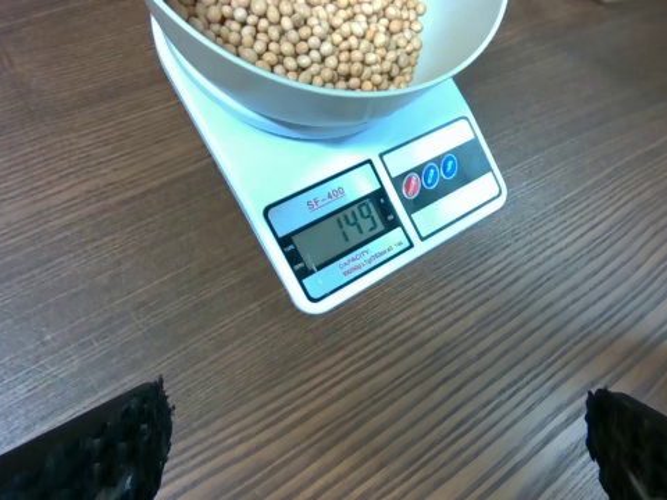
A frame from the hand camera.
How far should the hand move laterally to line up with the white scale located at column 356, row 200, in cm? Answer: 1.8 centimeters to the left, more or less.
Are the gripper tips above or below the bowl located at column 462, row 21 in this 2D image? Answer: The gripper tips appear below the bowl located at column 462, row 21 in the 2D image.
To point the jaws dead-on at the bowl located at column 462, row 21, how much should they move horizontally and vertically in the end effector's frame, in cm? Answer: Move the gripper 3.6 centimeters to the right and 7.7 centimeters up.
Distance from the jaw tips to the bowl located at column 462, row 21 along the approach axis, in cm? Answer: Around 18.1 centimeters to go.
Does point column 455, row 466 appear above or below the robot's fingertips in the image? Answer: Point column 455, row 466 appears below the robot's fingertips in the image.
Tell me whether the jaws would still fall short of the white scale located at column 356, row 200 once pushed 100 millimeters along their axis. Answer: Yes
